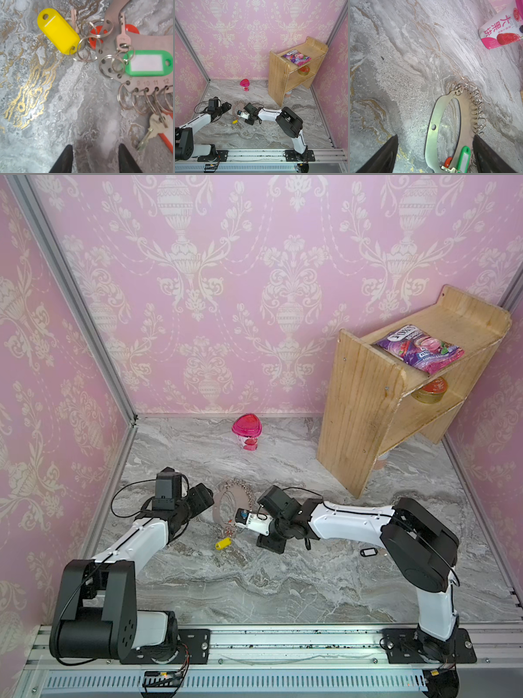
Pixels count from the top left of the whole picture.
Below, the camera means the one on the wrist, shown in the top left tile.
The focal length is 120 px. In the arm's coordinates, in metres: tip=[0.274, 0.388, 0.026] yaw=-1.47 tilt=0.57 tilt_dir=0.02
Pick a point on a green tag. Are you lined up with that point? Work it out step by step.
Green tag: pixel (148, 63)
Spot straight below the gripper: (92, 144)
Error right in the image ≈ 0.050 m
Error up in the image ≈ 0.068 m
Image right, in the arm's axes = (cos(yaw), sin(yaw)) = (cos(-1.47), sin(-1.47)) = (0.101, -0.995)
Image up, in the arm's axes = (-sin(yaw), cos(yaw)) = (0.995, 0.101)
Move = error right * image right + error up * image up = 0.050 * (0.101, -0.995) + 0.068 * (0.995, 0.101) = (0.073, -0.043) m
New position = tip + move = (0.274, 0.388) + (0.073, -0.043) = (0.347, 0.345) m
Distance to move = sqrt(0.073^2 + (-0.043)^2) = 0.085 m
Lined up (within 0.02 m)? 0.085 >= 0.02, so no
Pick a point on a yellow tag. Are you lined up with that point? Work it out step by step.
Yellow tag: pixel (59, 30)
Spot straight below the gripper: (92, 144)
Error right in the image ≈ -0.031 m
Error up in the image ≈ 0.097 m
Image right, in the arm's axes = (cos(yaw), sin(yaw)) = (cos(-1.47), sin(-1.47)) = (0.101, -0.995)
Image up, in the arm's axes = (-sin(yaw), cos(yaw)) = (0.995, 0.101)
Move = error right * image right + error up * image up = -0.031 * (0.101, -0.995) + 0.097 * (0.995, 0.101) = (0.093, 0.041) m
New position = tip + move = (0.274, 0.388) + (0.093, 0.041) = (0.367, 0.429) m
Distance to move = sqrt(0.093^2 + 0.041^2) = 0.102 m
Lined up (within 0.02 m)? 0.102 >= 0.02, so no
